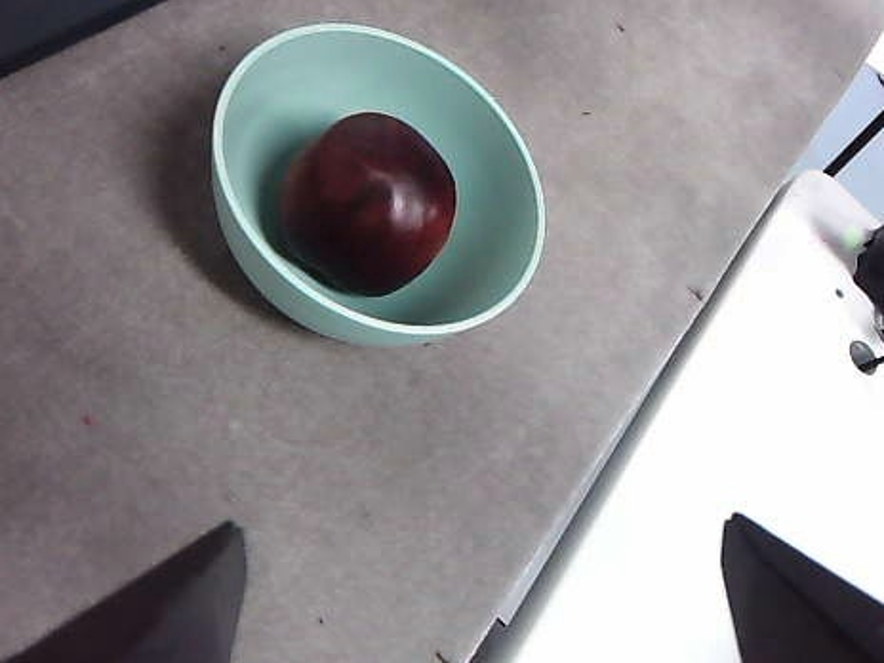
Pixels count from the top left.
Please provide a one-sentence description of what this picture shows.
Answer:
A dark red, rounded, fruit-like object rests in a pale green bowl on a grey-brown surface, with two dark gripper fingers visible at the lower edge of the picture.
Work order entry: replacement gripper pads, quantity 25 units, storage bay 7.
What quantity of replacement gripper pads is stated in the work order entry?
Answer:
25 units
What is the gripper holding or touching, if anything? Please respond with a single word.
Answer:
Nothing
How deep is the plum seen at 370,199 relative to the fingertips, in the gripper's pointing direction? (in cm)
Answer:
17.9
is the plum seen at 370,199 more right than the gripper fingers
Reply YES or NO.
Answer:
NO
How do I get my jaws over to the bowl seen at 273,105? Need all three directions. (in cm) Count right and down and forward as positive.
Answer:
(-7.8, -3.9, +21.8)
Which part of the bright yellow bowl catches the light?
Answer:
The bowl is pale green, not bright yellow.
